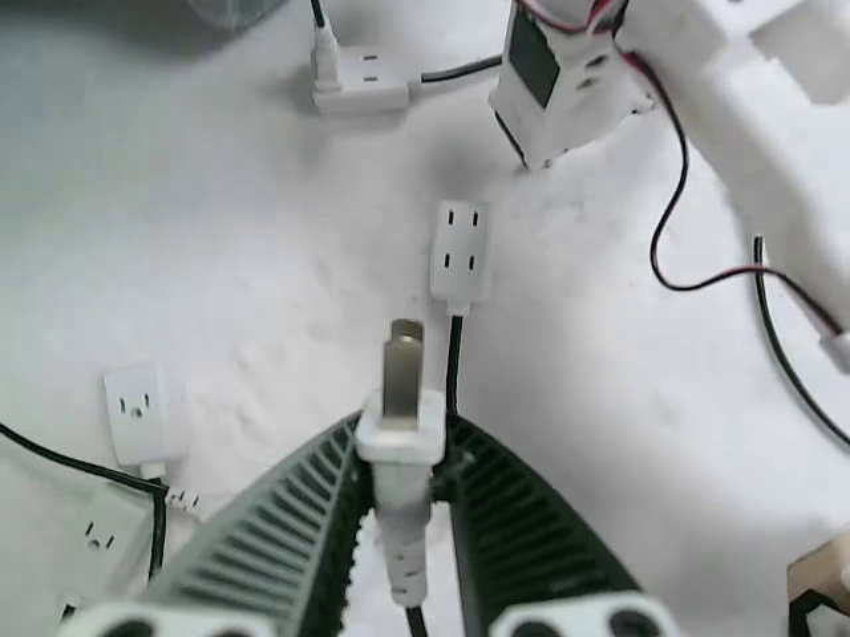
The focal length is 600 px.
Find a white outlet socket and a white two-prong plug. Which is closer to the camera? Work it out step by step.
White outlet socket: at (460, 252), depth: about 29.8 cm
White two-prong plug: at (399, 414), depth: about 11.3 cm
Depths: 11.3 < 29.8
Answer: white two-prong plug
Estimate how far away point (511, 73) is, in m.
0.238
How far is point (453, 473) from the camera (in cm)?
11.1
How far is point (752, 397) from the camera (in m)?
0.289
